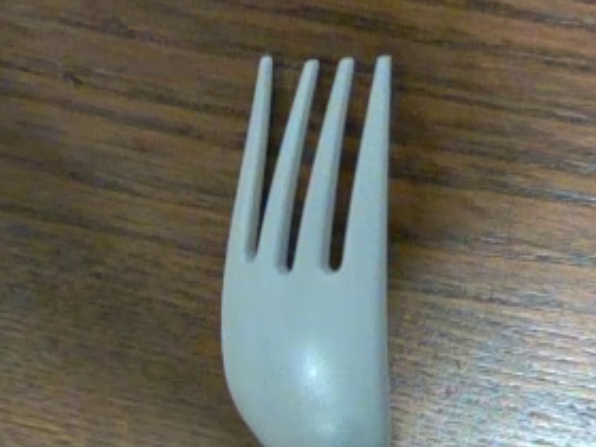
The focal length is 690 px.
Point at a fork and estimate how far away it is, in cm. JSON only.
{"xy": [305, 324], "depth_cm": 9.0}
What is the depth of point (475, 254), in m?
0.089
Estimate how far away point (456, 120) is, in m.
0.085
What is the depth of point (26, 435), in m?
0.103
